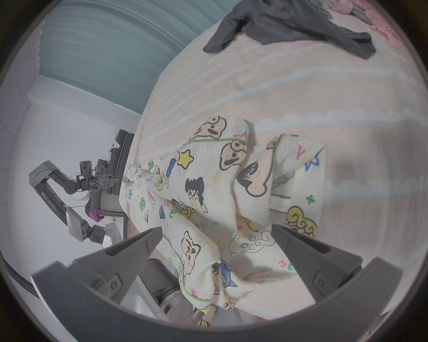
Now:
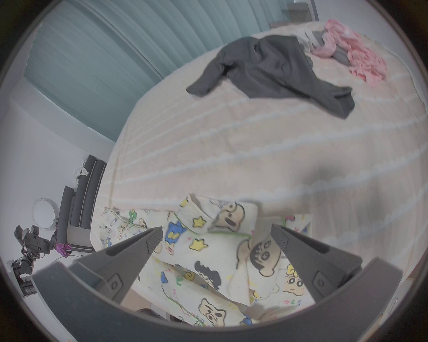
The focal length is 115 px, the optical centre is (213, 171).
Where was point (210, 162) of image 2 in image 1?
[219, 103]
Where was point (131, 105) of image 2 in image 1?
[156, 78]
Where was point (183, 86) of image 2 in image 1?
[201, 48]
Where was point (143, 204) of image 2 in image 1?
[159, 154]
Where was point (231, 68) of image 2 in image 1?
[244, 23]
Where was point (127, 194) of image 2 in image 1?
[149, 150]
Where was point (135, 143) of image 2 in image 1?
[158, 107]
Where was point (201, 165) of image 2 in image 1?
[210, 108]
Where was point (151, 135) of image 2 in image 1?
[171, 96]
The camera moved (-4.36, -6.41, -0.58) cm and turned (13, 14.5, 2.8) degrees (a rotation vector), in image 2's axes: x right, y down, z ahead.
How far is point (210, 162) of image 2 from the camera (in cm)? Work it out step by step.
Match in image 1: (219, 103)
Lens distortion: too large to triangulate
Depth ≈ 22.7 cm
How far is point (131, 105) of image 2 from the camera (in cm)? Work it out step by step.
Match in image 1: (156, 78)
Lens distortion: too large to triangulate
Depth ≈ 131.4 cm
